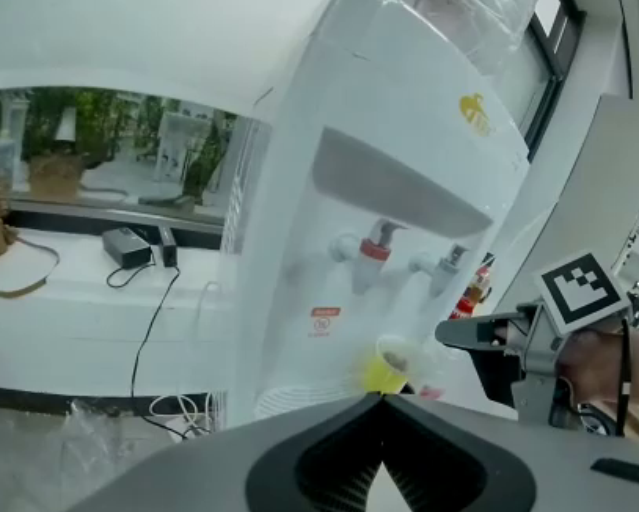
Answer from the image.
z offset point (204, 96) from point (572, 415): 20.4 inches
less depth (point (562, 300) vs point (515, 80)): point (562, 300)
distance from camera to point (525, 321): 6.3 inches
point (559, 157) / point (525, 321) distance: 59.3 inches
